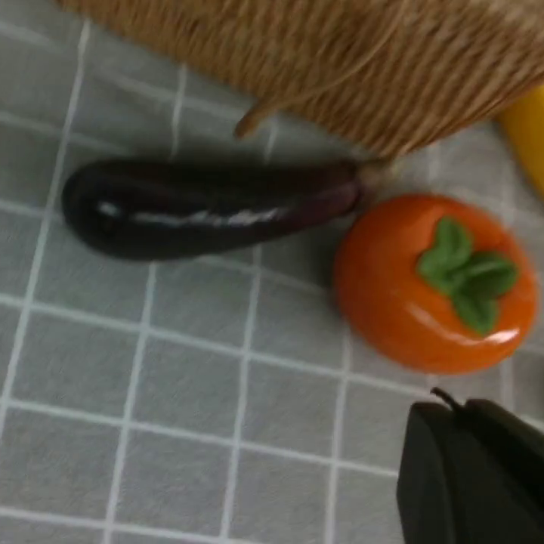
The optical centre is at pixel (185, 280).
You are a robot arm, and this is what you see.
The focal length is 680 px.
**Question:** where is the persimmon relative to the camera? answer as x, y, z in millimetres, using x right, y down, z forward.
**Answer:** [100, 3, 276]

